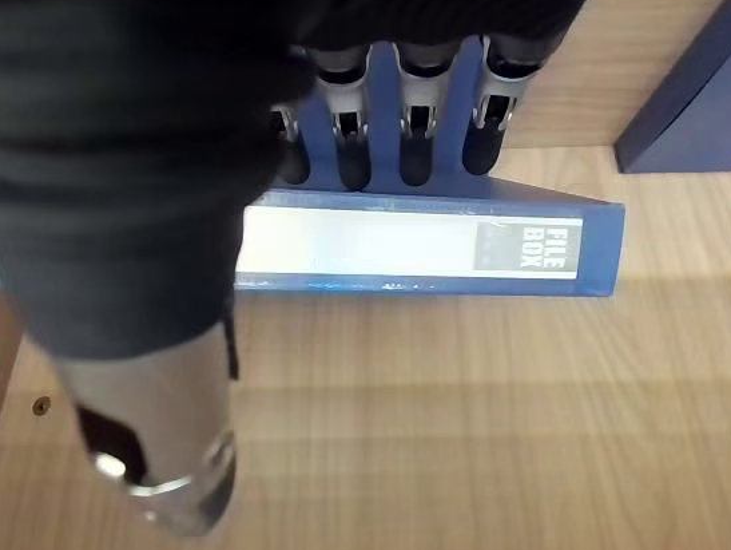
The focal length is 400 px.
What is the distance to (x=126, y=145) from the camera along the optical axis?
4.7 cm

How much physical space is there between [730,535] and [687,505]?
1.35 inches

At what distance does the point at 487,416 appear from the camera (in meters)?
0.310

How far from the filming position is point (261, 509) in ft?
0.958

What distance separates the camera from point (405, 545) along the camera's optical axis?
282 mm

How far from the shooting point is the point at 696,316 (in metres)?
0.330

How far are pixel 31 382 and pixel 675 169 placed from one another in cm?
56.4

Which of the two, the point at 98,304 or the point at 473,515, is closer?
the point at 98,304

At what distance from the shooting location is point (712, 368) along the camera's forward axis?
0.317 meters

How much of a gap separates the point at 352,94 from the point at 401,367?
0.237 metres

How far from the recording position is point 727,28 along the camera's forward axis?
0.746ft

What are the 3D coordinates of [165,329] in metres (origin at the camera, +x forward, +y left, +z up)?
(0.065, 0.032, -0.009)

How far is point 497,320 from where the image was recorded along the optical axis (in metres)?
0.335

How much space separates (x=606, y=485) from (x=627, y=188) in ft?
0.801

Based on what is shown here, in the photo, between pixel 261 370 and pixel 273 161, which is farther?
pixel 261 370

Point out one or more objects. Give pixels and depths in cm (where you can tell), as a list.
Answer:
- cabinet shelf [424,394]: 31.8 cm
- folder [424,249]

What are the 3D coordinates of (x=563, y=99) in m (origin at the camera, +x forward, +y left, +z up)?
(0.304, -0.149, 0.132)

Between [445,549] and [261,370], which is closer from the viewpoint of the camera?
[445,549]
